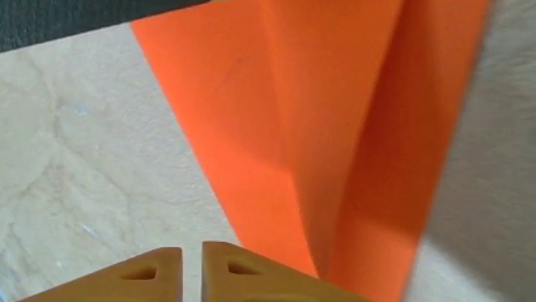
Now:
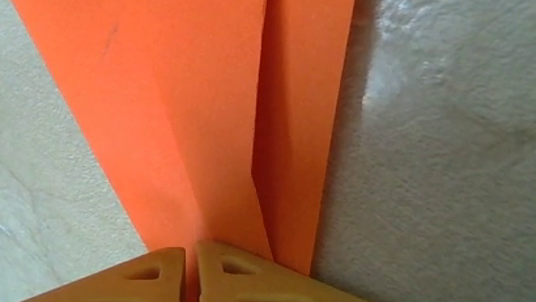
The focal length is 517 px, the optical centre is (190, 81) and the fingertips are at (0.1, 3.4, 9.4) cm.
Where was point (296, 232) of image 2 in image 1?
[396, 227]
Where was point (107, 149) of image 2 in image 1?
[214, 162]
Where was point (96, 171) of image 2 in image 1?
[204, 179]
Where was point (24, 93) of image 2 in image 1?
[138, 110]
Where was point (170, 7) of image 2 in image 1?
[300, 51]
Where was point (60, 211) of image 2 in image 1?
[160, 212]
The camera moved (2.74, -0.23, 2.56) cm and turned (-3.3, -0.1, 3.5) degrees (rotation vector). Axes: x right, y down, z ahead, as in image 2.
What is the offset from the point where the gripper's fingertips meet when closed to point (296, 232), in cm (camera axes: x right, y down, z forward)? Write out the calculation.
In image 1: (396, 227)
Lens distortion: small
Without the rotation = (396, 227) rotated by (3.3, 0.1, -3.5) degrees = (402, 183)
Disparity in x = 402 - 296 = 106 px
Pixels from centre = 402 - 190 = 212 px
Depth = (focal length · move right - pixels from centre · move ahead) / disparity = (517 · 2.74 - 212 · 2.56) / 106 = (1416.58 - 542.72) / 106 = 873.86 / 106 = 8.2 cm
Right of the camera = (x - centre x) · depth / focal length = (296 - 190) · 8.2 / 517 = 1.7 cm
Down from the camera = (y - centre y) · depth / focal length = (232 - 81) · 8.2 / 517 = 2.4 cm
Offset = (right, down, depth) - fingertips = (1.7, 2.4, 8.2) - (0.1, 3.4, 9.4) = (1.6, -1.0, -1.2) cm
Between the fingers? maybe
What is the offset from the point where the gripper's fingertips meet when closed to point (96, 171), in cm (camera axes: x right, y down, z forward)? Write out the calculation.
In image 1: (204, 179)
Lens distortion: small
Without the rotation = (204, 179) rotated by (3.3, 0.1, -3.5) degrees = (210, 147)
Disparity in x = 210 - 96 = 114 px
Pixels from centre = 210 - 190 = 20 px
Depth = (focal length · move right - pixels from centre · move ahead) / disparity = (517 · 2.74 - 20 · 2.56) / 114 = (1416.58 - 51.2) / 114 = 1365.38 / 114 = 12.0 cm
Right of the camera = (x - centre x) · depth / focal length = (96 - 190) · 12.0 / 517 = -2.2 cm
Down from the camera = (y - centre y) · depth / focal length = (171 - 81) · 12.0 / 517 = 2.1 cm
Offset = (right, down, depth) - fingertips = (-2.2, 2.1, 12.0) - (0.1, 3.4, 9.4) = (-2.3, -1.3, 2.6) cm
Between the fingers? no
